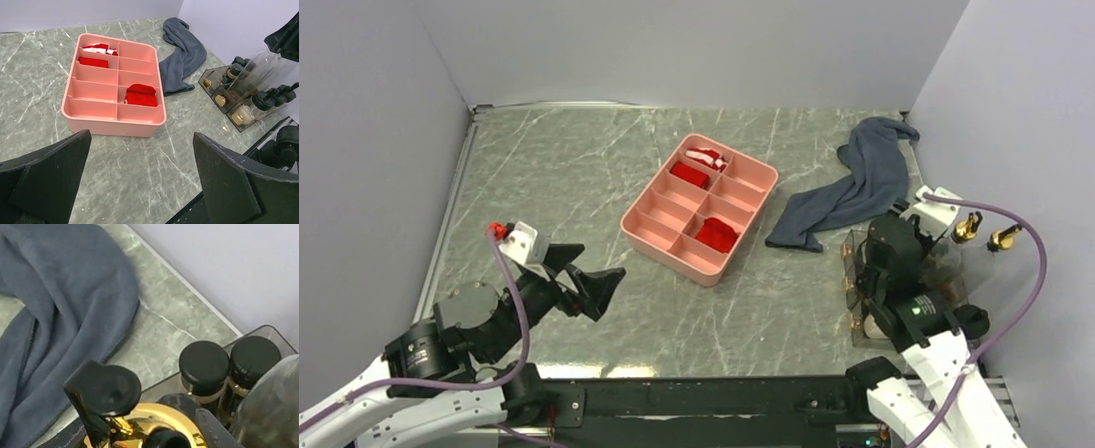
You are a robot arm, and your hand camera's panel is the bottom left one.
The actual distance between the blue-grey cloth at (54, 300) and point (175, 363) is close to 0.16m.
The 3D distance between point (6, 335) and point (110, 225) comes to 0.22m.
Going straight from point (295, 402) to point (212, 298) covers 0.35m.
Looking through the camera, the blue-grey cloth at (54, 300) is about 0.47m away.
